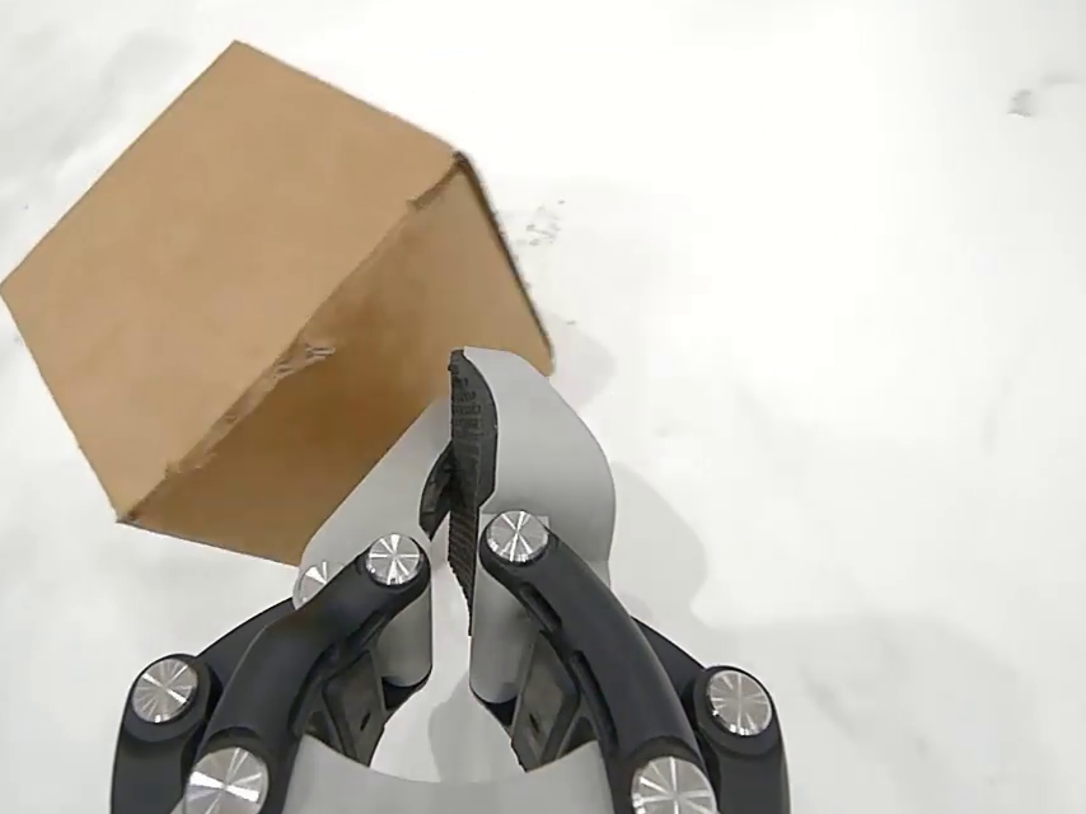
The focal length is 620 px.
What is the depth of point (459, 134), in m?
0.222
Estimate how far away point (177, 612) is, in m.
0.186
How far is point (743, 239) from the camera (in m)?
0.167
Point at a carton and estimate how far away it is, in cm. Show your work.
Pixel: (229, 285)
Edge pixels: (77, 443), (462, 155)
Size in the image = sqrt((462 - 77)^2 + (443 - 155)^2) = 481 px
Actual size: about 8.6 cm
Depth = focal length * actual size / size in the image = 620 * 8.6 / 481 = 11.1 cm
